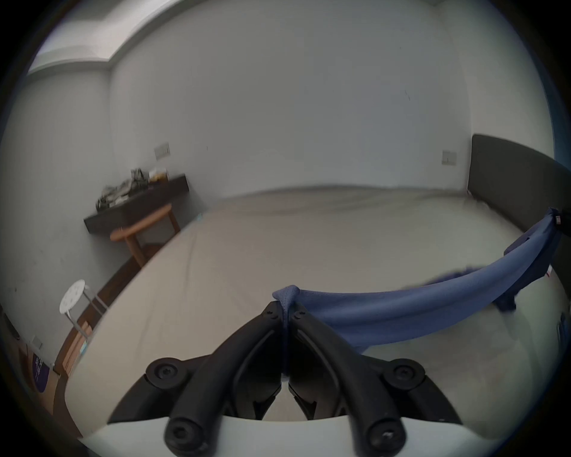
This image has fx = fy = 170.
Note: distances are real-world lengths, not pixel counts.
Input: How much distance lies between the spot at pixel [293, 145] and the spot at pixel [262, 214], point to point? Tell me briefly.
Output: Around 0.488 m.
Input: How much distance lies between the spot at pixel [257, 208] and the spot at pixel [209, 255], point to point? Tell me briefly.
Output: Around 0.401 m.
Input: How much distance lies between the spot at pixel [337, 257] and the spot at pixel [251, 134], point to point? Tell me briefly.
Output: Around 0.905 m.
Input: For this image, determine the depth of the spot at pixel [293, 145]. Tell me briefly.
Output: 0.965 m, roughly.
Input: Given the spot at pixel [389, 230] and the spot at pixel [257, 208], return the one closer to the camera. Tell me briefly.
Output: The spot at pixel [389, 230], it seems.
